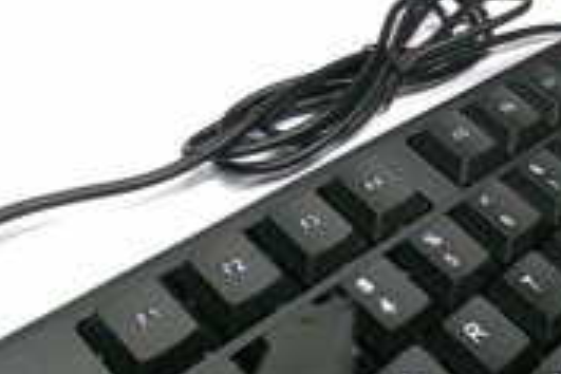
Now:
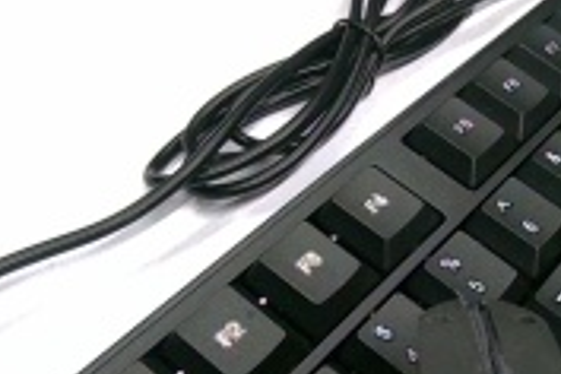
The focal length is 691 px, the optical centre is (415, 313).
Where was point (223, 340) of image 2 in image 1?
[227, 272]
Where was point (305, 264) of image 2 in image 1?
[306, 223]
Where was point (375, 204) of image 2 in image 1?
[373, 184]
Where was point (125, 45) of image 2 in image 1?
[181, 46]
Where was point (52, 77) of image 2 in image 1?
[115, 64]
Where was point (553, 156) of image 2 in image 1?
[536, 168]
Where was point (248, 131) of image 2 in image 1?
[273, 124]
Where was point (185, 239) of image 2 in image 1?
[208, 204]
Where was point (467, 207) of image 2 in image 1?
[455, 200]
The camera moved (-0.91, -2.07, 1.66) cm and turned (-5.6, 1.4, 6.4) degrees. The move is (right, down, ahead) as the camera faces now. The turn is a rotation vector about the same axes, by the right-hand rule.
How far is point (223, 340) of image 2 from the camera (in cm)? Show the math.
Same point in image 1: (227, 272)
Lens distortion: small
With the camera's turn undone = (227, 272) rotated by (5.6, -1.4, -6.4) degrees = (200, 226)
Disparity in y = 226 - 340 = -114 px
Pixels from centre = 226 - 313 = -87 px
Depth = (focal length * move down - pixels from centre * move ahead) / disparity = (691 * (-2.07) - (-87) * 1.66) / (-114) = (-1430.37 - (-144.42)) / (-114) = -1285.95 / (-114) = 11.3 cm
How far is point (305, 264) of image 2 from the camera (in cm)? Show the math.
Same point in image 1: (306, 223)
Lens distortion: small
With the camera's turn undone = (306, 223) rotated by (5.6, -1.4, -6.4) degrees = (273, 167)
Disparity in y = 167 - 264 = -97 px
Pixels from centre = 167 - 313 = -146 px
Depth = (focal length * move down - pixels from centre * move ahead) / disparity = (691 * (-2.07) - (-146) * 1.66) / (-97) = (-1430.37 - (-242.36)) / (-97) = -1188.01 / (-97) = 12.2 cm
